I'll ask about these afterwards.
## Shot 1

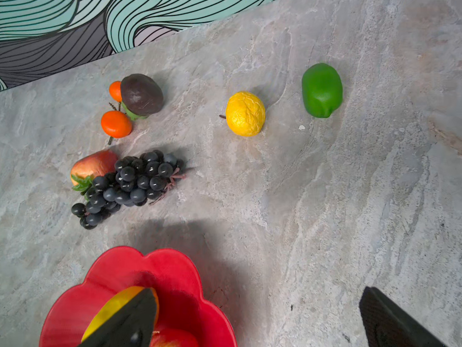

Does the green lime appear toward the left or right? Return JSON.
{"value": "right"}

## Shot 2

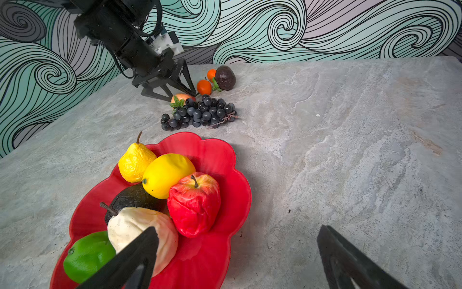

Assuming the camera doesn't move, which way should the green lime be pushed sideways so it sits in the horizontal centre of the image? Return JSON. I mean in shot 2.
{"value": "right"}

